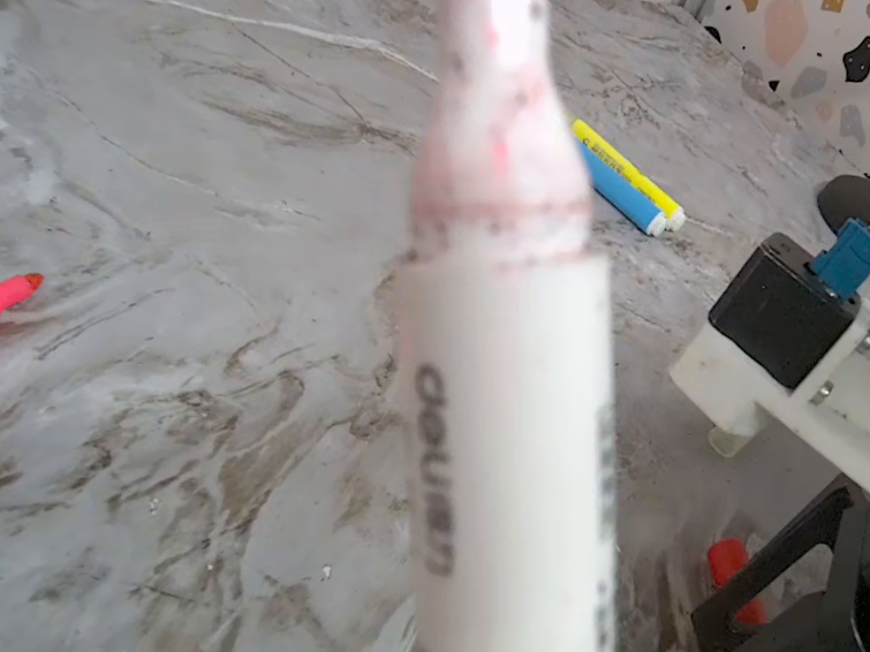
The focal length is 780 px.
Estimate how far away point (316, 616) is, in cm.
24.9
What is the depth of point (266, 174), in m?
0.380
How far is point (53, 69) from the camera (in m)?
0.370
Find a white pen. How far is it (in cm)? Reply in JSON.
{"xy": [512, 442], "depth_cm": 4.7}
